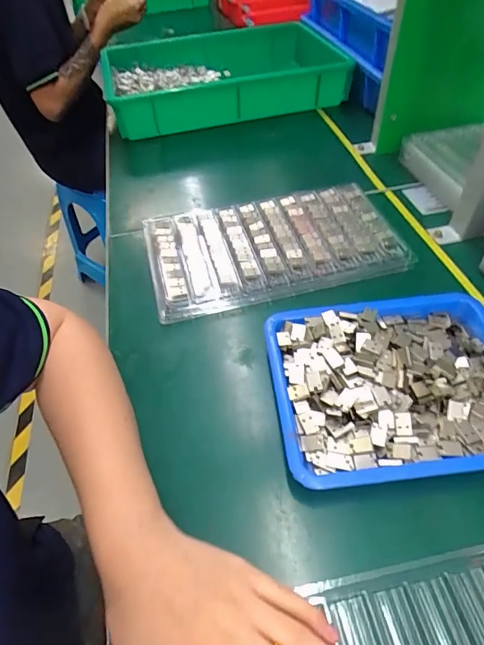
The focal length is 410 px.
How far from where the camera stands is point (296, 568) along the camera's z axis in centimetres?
31.6

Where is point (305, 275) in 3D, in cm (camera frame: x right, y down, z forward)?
(7.1, -5.3, 45.9)

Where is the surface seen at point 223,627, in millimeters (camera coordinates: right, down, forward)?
(-11, 177, 237)

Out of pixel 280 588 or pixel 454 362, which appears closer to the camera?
pixel 280 588

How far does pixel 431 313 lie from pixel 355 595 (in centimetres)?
26.1

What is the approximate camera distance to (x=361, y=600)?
0.271 meters

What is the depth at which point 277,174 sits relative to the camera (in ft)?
2.724

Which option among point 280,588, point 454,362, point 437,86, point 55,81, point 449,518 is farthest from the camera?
point 55,81

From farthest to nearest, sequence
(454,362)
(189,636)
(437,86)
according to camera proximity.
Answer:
(437,86) > (454,362) > (189,636)

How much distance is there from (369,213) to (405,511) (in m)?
0.353

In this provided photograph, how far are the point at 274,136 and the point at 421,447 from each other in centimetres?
61.1

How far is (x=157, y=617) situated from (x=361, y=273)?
0.369 m

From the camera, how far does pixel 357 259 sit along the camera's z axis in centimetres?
46.8

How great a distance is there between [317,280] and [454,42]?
21.21 inches

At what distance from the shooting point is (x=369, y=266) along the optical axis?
467 mm

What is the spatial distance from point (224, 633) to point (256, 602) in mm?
25

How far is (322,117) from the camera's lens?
29.05 inches

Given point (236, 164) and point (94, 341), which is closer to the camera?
point (94, 341)

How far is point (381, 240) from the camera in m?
0.482

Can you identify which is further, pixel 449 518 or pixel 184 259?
pixel 184 259

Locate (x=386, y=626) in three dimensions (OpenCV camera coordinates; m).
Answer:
(0.093, 0.196, 0.264)

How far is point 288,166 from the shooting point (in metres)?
0.810

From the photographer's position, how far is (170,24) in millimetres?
1138
